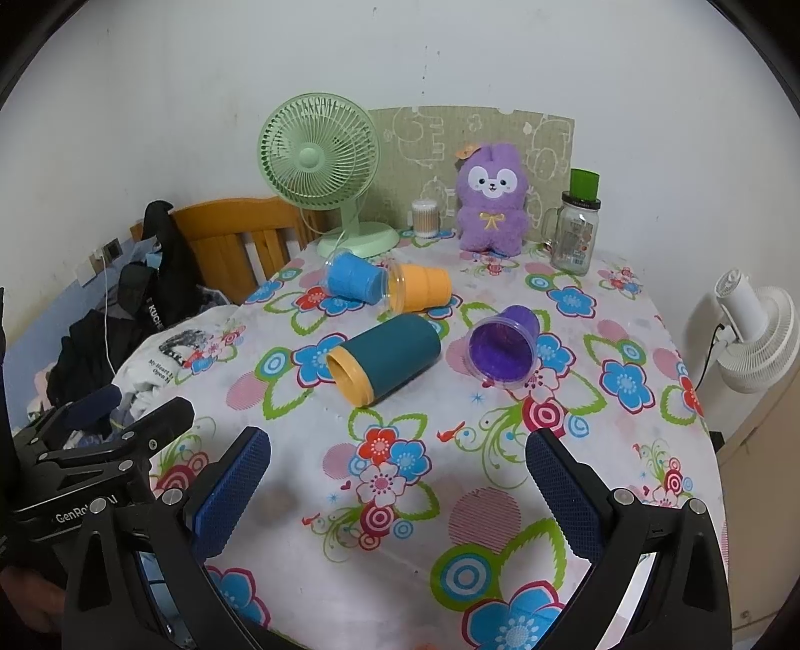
If the green fan stays put, which way does the purple cup near 501,348 go to reach it, right or left?
Answer: left
Which way must the purple cup near 501,348 move to reach the blue cup near 351,276, left or right?
Answer: left
If the gripper fingers can only open to 0.028 meters, is the blue cup near 351,276 too wide to fit between them? Reply YES or NO.
Answer: YES
To drag the orange cup near 415,287 across to the green fan, does it go up or down in the image?
Answer: up
From what you can see on screen, is the green fan up or down from the purple cup near 501,348?
Answer: up
